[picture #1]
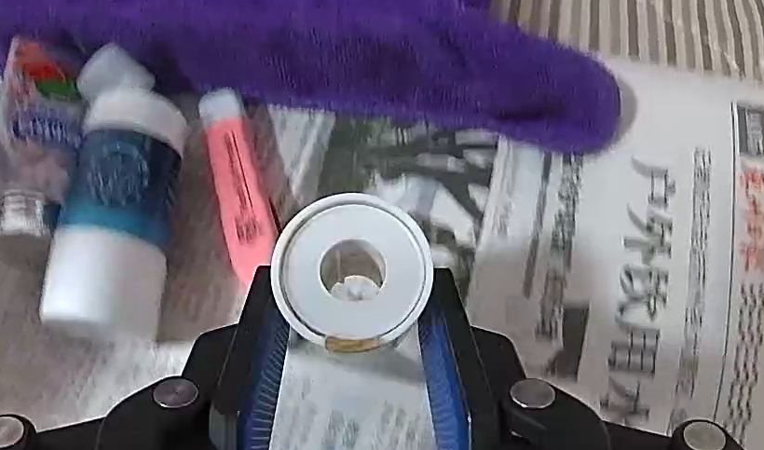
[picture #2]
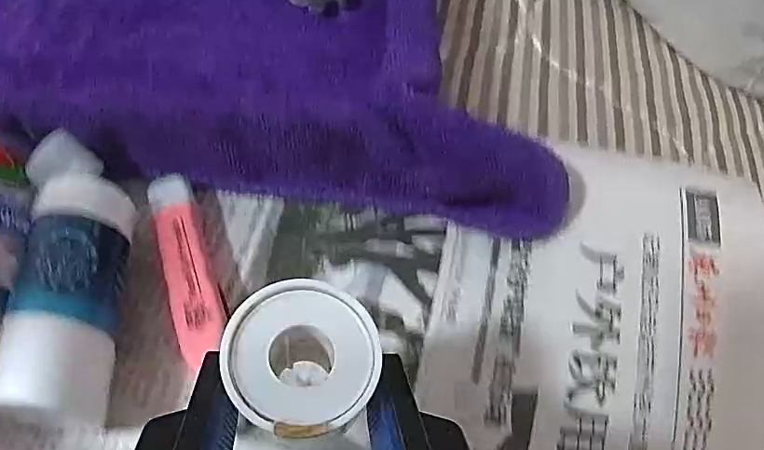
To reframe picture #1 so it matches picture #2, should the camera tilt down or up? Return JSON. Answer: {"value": "up"}
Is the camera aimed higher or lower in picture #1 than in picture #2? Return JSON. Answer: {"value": "lower"}
